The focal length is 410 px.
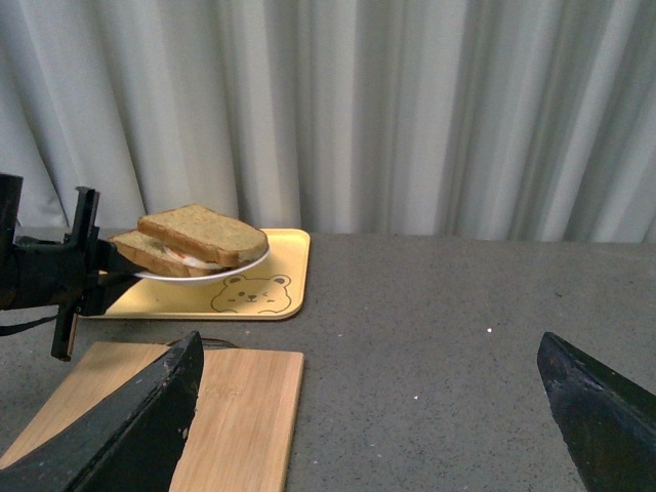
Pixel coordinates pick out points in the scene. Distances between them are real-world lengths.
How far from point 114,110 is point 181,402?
679 millimetres

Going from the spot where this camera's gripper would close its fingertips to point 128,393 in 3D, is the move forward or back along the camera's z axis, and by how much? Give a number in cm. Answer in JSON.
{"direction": "back", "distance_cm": 2.5}

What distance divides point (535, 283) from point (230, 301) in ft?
1.434

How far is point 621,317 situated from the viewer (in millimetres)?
523

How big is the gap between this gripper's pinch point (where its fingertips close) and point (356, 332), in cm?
40.9

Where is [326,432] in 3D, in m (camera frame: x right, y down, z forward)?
(-0.002, 0.169, 0.380)

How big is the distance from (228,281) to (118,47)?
0.381 metres

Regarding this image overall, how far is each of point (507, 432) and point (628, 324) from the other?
0.262m

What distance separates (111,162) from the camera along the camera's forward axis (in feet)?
2.191

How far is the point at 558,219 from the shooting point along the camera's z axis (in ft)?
2.258

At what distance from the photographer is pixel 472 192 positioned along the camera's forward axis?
0.704 m

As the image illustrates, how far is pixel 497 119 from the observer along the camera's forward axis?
2.075 ft

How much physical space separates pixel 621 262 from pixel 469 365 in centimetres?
37.3

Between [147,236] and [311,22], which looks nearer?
[147,236]

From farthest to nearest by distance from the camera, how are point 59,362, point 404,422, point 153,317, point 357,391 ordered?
point 153,317 > point 59,362 > point 357,391 > point 404,422

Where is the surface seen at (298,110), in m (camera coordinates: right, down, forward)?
(-0.048, -0.227, 0.657)

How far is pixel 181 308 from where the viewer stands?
1.786 ft

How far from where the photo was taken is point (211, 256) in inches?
18.53

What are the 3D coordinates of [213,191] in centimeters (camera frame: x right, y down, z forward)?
(-19.5, -10.2, 69.4)

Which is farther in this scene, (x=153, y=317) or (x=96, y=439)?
(x=153, y=317)

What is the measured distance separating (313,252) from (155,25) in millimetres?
395

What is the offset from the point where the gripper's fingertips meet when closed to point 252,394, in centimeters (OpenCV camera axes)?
(-8.1, 11.5, 29.2)

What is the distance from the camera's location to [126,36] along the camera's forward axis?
22.80 inches

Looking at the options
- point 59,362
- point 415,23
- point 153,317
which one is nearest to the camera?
point 59,362

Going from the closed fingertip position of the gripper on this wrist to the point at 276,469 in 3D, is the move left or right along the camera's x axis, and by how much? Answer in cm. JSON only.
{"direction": "left", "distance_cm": 5.1}

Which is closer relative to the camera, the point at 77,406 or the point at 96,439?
the point at 96,439

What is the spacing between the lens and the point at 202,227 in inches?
20.40
